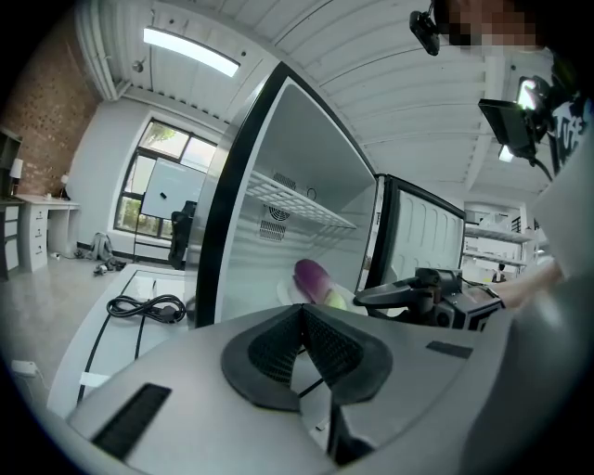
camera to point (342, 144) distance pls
Looks like 27.1 cm.
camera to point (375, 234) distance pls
Looks like 38.2 cm.
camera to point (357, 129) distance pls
Looks like 184.7 cm.
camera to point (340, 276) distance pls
Looks like 42.9 cm.
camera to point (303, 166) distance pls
Looks like 38.2 cm.
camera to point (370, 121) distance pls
Looks like 159.2 cm.
